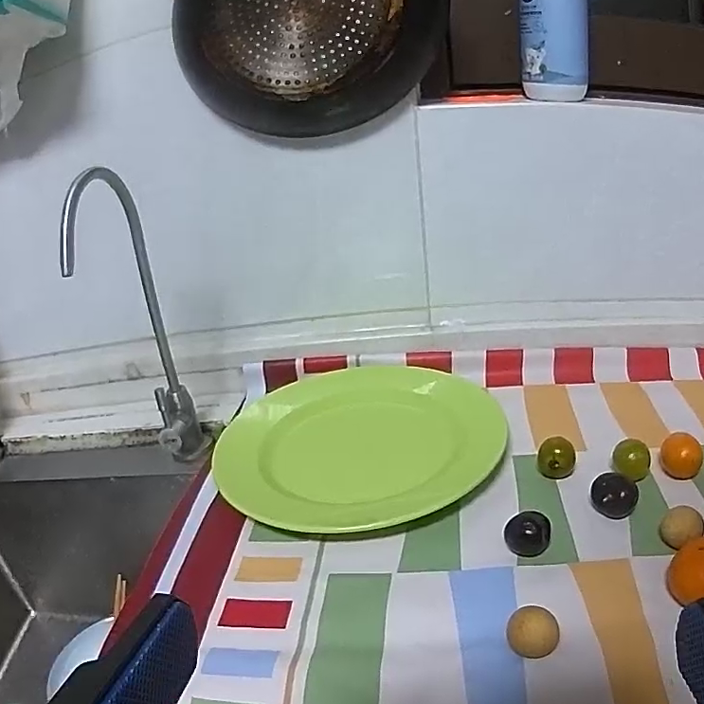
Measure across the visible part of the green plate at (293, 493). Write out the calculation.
Physical span: about 21.6 cm
Edge pixels: (213, 479), (507, 421)
Span in the image = sqrt((507 - 213)^2 + (479 - 421)^2) = 300 px
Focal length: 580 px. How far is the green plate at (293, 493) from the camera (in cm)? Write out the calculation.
Depth = focal length * physical span / span in the image = 580 * 21.6 / 300 = 41.8 cm
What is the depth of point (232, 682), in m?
0.263
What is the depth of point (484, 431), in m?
0.422
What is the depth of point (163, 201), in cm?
45.7
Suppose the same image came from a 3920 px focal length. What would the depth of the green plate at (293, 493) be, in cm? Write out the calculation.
Depth = focal length * physical span / span in the image = 3920 * 21.6 / 300 = 282.2 cm
